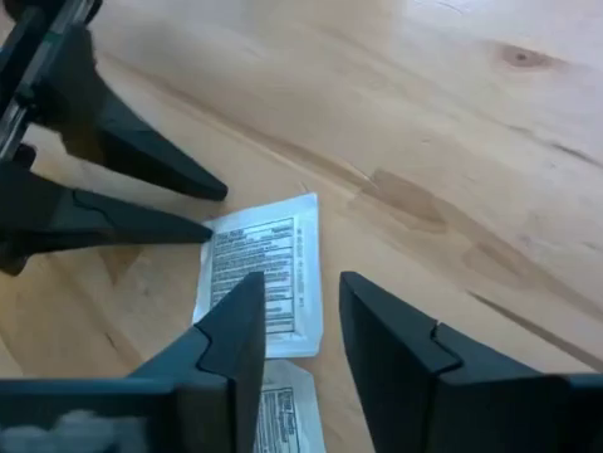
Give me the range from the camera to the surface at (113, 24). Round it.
~0.24 meters.

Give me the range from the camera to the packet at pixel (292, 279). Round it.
~0.14 meters.

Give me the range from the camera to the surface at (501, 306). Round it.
~0.12 meters.

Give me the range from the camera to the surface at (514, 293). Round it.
~0.12 meters.

